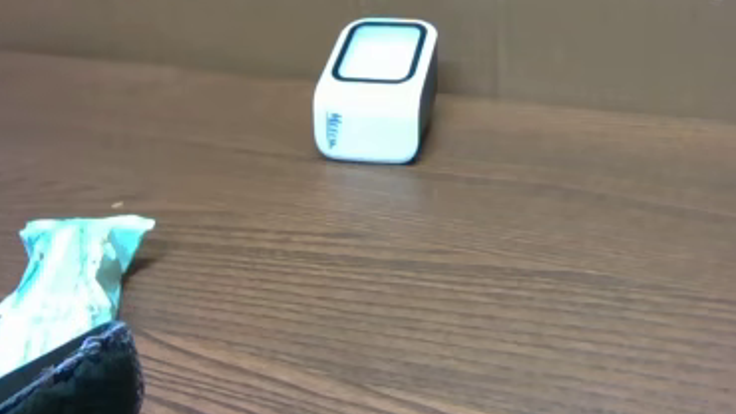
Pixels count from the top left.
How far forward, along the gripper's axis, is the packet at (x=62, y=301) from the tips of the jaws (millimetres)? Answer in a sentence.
The approach depth from the fingertips to the packet at (x=62, y=301) is about 202 millimetres.
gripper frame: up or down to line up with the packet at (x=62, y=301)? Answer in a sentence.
In the gripper frame, the vertical direction toward the packet at (x=62, y=301) is down.
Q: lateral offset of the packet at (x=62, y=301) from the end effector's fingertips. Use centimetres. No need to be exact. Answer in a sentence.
Compared with the fingertips, the packet at (x=62, y=301) sits off to the side by 21 centimetres to the left.
